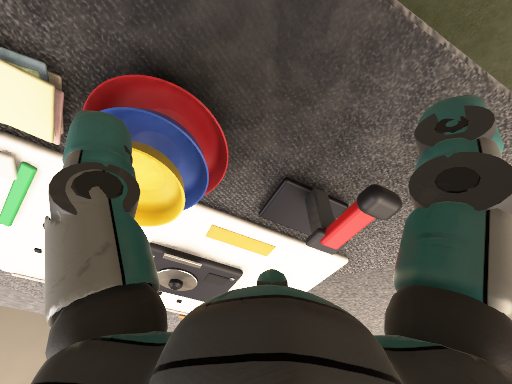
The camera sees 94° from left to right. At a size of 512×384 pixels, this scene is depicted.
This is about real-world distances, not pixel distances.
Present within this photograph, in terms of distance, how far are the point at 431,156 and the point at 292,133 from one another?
275mm

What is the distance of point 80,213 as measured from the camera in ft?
0.207

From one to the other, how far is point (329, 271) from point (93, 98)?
533 mm

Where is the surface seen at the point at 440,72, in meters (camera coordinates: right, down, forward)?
(0.220, -0.142, 0.284)

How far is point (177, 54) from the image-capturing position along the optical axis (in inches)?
11.07

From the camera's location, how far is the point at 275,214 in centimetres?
42.7

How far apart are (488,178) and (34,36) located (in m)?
0.418

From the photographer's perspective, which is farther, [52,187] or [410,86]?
[410,86]

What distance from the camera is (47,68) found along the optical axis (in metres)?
0.296

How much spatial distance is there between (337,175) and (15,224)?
24.55 inches

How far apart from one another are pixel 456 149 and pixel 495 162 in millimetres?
11

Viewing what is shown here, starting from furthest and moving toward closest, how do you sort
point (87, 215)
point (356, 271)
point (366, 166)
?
point (356, 271), point (366, 166), point (87, 215)

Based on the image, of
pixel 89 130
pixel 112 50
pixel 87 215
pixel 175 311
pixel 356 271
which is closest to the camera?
pixel 87 215

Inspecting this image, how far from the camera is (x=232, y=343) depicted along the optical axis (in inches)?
1.09

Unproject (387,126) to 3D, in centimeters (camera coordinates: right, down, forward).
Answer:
(18.2, -9.1, 33.0)

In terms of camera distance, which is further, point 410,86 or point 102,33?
point 410,86

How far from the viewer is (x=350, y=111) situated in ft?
1.045

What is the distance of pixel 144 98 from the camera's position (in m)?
0.304

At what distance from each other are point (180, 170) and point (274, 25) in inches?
8.04

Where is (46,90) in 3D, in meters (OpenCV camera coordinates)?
(-0.250, -0.121, 0.284)

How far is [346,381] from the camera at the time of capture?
0.026 m

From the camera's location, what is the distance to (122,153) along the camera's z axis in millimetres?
89

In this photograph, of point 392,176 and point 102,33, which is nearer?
point 102,33
